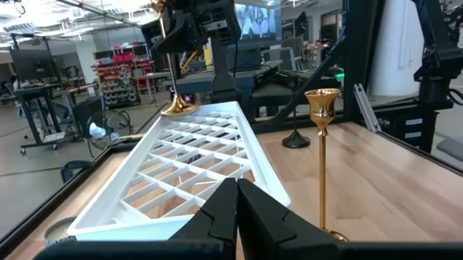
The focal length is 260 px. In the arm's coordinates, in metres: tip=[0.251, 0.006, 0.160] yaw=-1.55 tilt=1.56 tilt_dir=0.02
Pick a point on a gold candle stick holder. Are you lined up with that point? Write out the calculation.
Gold candle stick holder: pixel (322, 97)
Spot straight below the gripper: below the image
Offset right in the image ~ 0.083 m
Offset up in the image ~ 0.118 m
Image right, in the arm's axes = (cos(yaw), sin(yaw)) = (cos(-1.55), sin(-1.55)) = (0.021, -1.000)
Image up, in the arm's axes = (-sin(yaw), cos(yaw)) = (1.000, 0.021)
Move = offset right * image right + offset up * image up = 0.083 * (0.021, -1.000) + 0.118 * (1.000, 0.021) = (0.120, -0.081) m
Goal = tip + move = (0.251, 0.006) + (0.120, -0.081) = (0.371, -0.075) m
Length of the move = sqrt(0.120**2 + (-0.081)**2) = 0.145 m
Lined up (within 0.02 m)? 0.145 >= 0.02, so no
